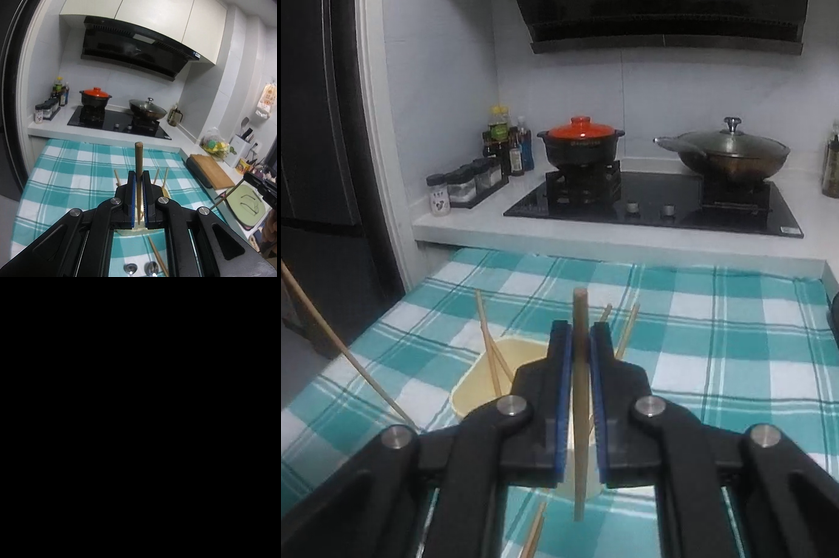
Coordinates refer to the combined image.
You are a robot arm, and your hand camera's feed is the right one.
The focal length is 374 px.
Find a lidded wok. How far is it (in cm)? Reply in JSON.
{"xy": [728, 155], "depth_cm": 81.3}
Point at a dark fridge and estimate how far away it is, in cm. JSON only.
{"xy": [293, 86], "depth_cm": 85.6}
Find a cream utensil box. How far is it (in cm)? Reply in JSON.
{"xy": [488, 377], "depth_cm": 40.3}
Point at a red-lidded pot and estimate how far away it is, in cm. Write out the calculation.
Location: (581, 146)
Endpoints: (544, 142), (619, 140)
Span in pixels = sqrt((619 - 544)^2 + (142 - 140)^2) = 75 px
True span ≈ 20.9 cm
Depth = focal length * true span / span in pixels = 374 * 20.9 / 75 = 104.2 cm
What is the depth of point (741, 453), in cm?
6.1
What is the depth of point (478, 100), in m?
1.221
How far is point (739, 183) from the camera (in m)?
0.888
